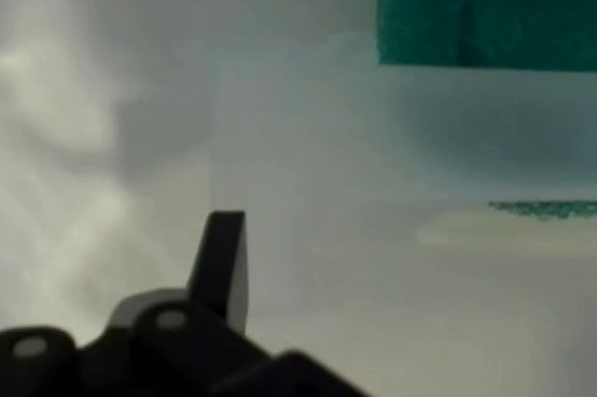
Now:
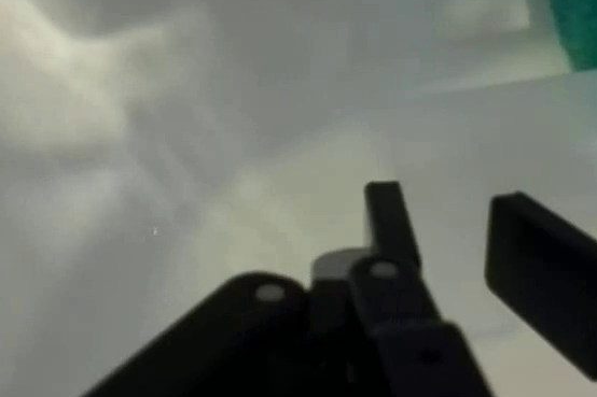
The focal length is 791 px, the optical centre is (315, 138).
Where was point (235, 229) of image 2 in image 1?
[98, 250]
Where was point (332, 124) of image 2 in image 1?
[184, 150]
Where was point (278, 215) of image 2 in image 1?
[139, 237]
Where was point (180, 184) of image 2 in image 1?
[43, 205]
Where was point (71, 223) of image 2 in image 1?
out of view
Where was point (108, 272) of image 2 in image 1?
out of view
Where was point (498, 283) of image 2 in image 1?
on the gripper
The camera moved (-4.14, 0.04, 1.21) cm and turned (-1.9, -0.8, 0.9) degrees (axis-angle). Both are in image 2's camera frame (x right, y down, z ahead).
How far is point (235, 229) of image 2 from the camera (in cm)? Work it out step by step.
In image 1: (98, 250)
Lens distortion: small
Corrected for the turn = (98, 250) rotated by (1.9, 0.8, -0.9) degrees = (112, 226)
Disparity in x = 112 - 235 = -123 px
Pixels from centre = 112 - 315 = -203 px
Depth = (focal length · move right - pixels from centre · move ahead) / disparity = (791 · (-4.14) - (-203) · 1.21) / (-123) = (-3274.74 - (-245.63)) / (-123) = -3029.11 / (-123) = 24.6 cm
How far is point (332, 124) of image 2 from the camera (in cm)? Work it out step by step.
In image 1: (184, 150)
Lens distortion: small
Corrected for the turn = (184, 150) rotated by (1.9, 0.8, -0.9) degrees = (195, 126)
Disparity in x = 195 - 332 = -137 px
Pixels from centre = 195 - 315 = -120 px
Depth = (focal length · move right - pixels from centre · move ahead) / disparity = (791 · (-4.14) - (-120) · 1.21) / (-137) = (-3274.74 - (-145.2)) / (-137) = -3129.54 / (-137) = 22.8 cm
